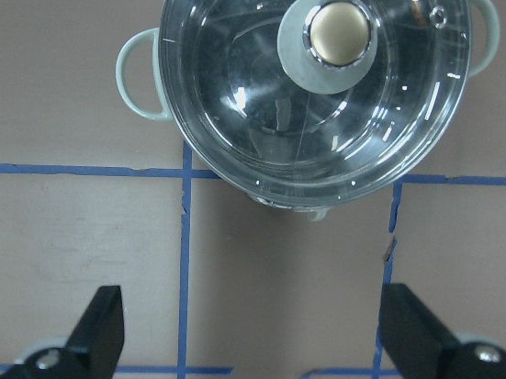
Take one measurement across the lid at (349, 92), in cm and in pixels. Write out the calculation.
Real size ≈ 23.1 cm
Edge pixels: (165, 92), (461, 92)
Size in the image = 461 - 165 = 296 px
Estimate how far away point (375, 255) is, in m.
0.504
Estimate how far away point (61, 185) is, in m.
0.479
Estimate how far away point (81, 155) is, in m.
0.474
